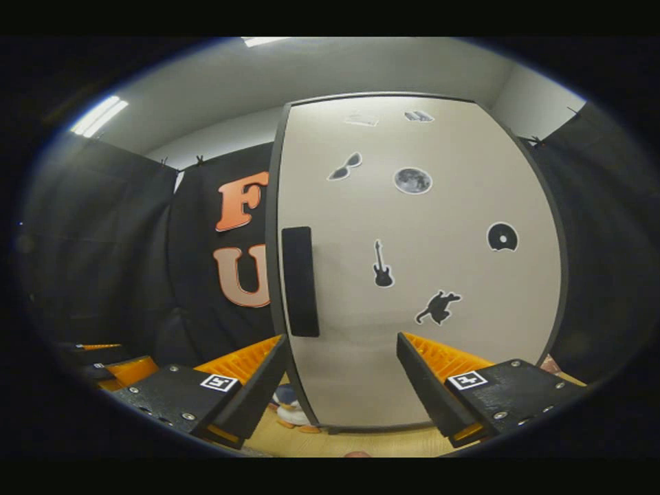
[INFO] depth to pixel (389, 361): 145mm
[INFO] pixel (435, 379) camera distance: 63mm
[INFO] pixel (425, 150) depth: 156mm
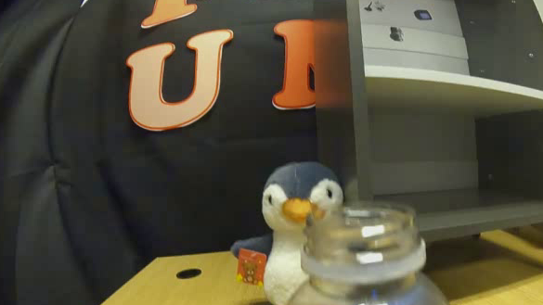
[INFO] depth to pixel (443, 100): 398mm
[INFO] the toy penguin @ (295, 223) camera distance: 346mm
[INFO] the cabinet @ (415, 71) depth: 300mm
